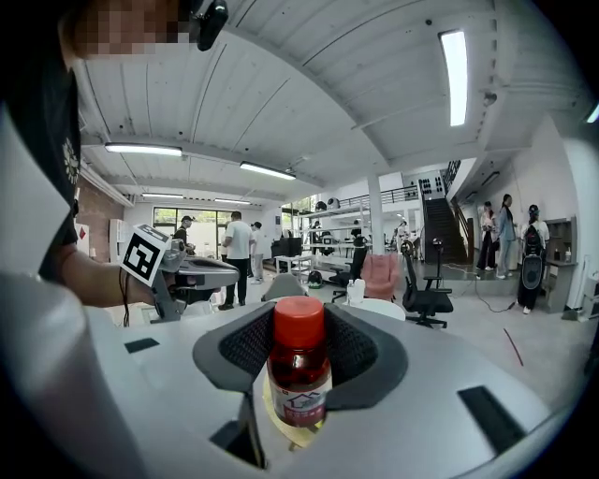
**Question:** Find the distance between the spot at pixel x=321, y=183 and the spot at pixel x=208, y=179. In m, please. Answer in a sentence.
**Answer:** The distance of the spot at pixel x=321, y=183 from the spot at pixel x=208, y=179 is about 3.21 meters.

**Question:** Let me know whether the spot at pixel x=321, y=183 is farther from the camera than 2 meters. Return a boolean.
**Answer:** true

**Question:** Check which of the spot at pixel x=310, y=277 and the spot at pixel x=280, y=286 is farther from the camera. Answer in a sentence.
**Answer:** From the camera's viewpoint, the farther of the spot at pixel x=310, y=277 and the spot at pixel x=280, y=286 is the spot at pixel x=310, y=277.

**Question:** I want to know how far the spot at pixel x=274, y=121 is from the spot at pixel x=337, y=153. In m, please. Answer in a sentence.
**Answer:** Going straight from the spot at pixel x=274, y=121 to the spot at pixel x=337, y=153 covers 1.43 meters.

